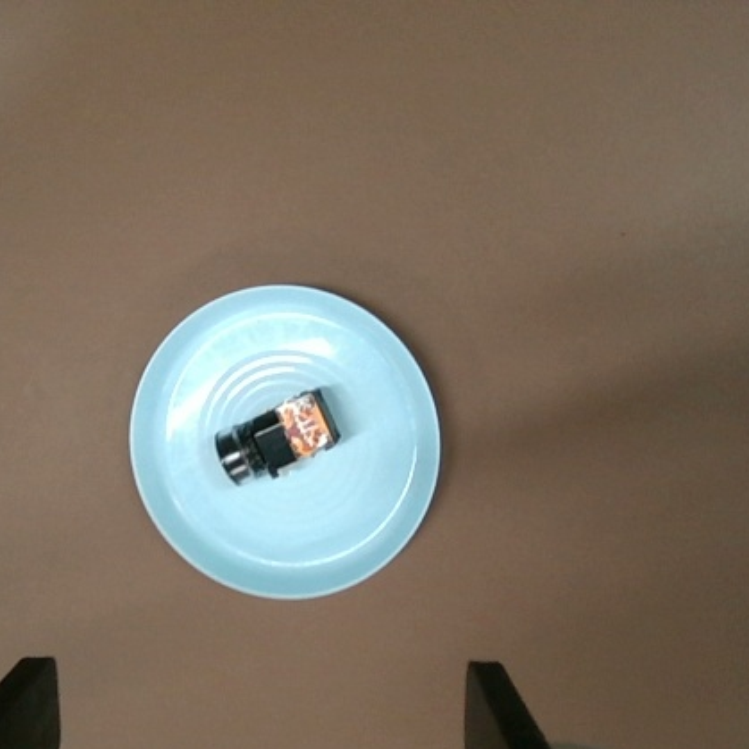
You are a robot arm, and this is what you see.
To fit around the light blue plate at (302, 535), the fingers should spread 18 cm.
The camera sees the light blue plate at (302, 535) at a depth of 42 cm.
